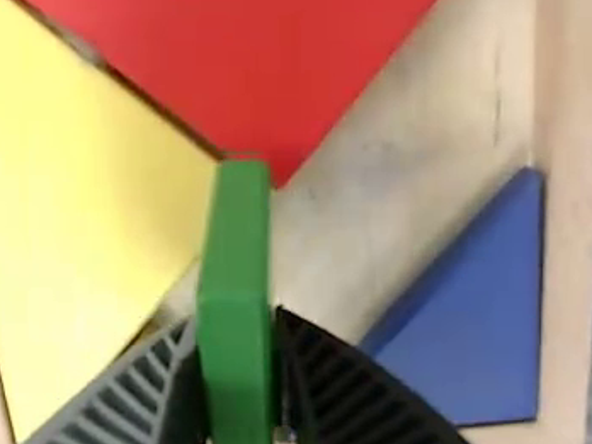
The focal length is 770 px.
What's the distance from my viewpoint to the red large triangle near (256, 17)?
Around 12.5 cm.
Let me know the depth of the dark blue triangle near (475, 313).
Around 14.2 cm.
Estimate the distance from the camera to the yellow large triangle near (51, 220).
Around 13.3 cm.
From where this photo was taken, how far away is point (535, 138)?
Around 13.9 cm.
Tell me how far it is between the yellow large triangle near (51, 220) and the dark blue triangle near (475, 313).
Around 7.8 cm.
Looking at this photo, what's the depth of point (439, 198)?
Around 14.3 cm.
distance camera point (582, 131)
Around 13.3 cm.
